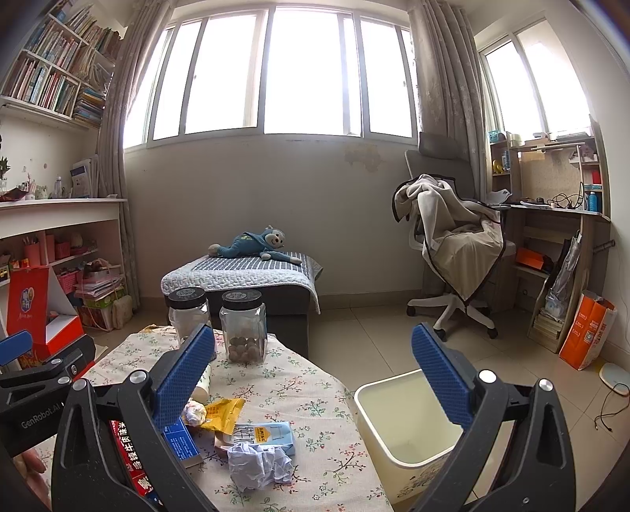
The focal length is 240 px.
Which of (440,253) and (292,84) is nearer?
(440,253)

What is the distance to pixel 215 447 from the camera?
9.75 inches

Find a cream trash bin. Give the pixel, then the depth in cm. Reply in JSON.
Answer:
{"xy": [397, 429], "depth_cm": 47.8}

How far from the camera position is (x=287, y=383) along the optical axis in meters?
0.46

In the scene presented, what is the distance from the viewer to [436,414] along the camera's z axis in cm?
44.1

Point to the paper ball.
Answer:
(259,464)

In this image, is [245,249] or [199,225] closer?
[245,249]

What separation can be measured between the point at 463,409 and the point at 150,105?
191.0 centimetres

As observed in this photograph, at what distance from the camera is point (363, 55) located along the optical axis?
1.22 metres

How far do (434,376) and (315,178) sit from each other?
1.36 meters

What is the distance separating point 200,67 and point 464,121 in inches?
71.62

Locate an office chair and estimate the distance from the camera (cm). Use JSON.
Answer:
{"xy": [441, 169], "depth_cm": 128.6}

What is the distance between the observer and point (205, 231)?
4.311 ft

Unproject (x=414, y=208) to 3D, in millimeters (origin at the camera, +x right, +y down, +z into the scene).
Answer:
(523, -262, 1203)

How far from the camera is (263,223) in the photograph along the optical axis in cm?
135.5

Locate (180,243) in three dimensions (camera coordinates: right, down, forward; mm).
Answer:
(-814, -86, 1301)

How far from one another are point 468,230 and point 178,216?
63.13 inches

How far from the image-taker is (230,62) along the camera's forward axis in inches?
45.39

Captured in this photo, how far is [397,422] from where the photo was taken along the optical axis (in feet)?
1.55

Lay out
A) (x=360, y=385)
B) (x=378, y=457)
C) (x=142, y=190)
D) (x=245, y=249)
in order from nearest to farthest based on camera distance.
(x=378, y=457), (x=360, y=385), (x=245, y=249), (x=142, y=190)
